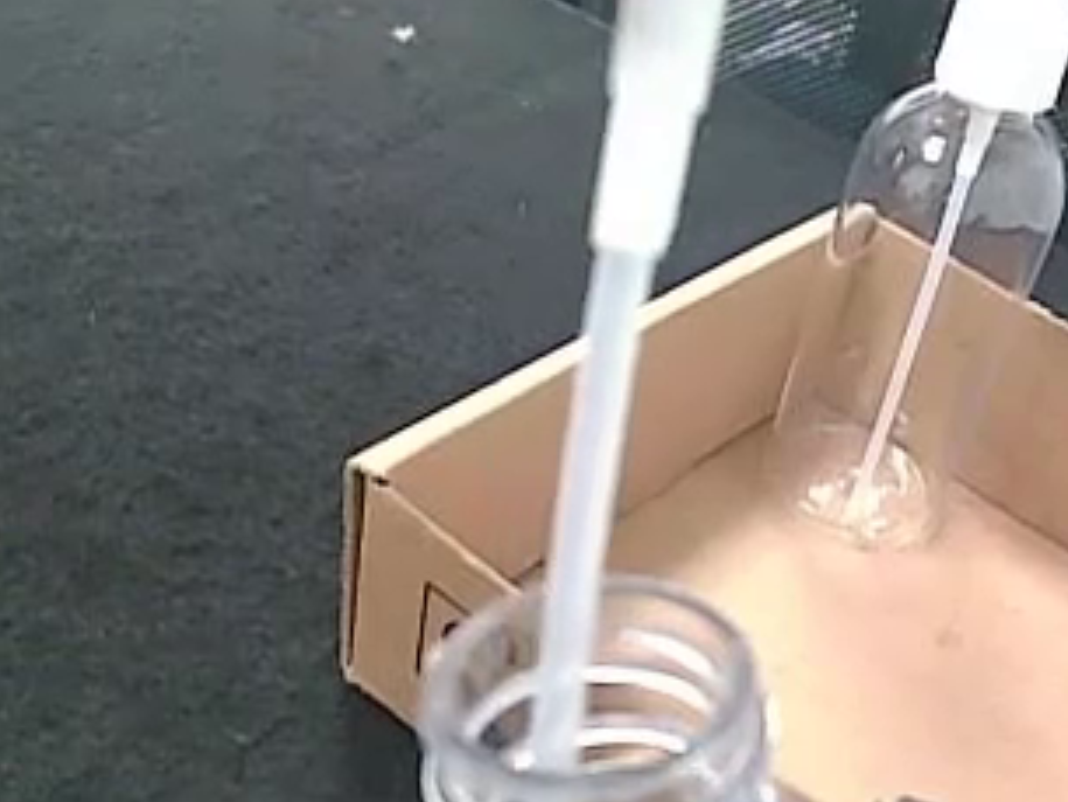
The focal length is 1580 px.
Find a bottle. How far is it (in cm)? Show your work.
Position in the image: (961, 169)
Edge pixels: (855, 156), (1055, 223)
Span in the image = sqrt((1055 - 855)^2 + (223 - 156)^2) = 211 px
Actual span: about 4.0 cm
Distance = focal length * actual span / span in the image = 1580 * 4.0 / 211 = 30.0 cm
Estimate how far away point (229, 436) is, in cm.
33.0
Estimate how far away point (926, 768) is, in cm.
29.8
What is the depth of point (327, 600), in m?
0.305
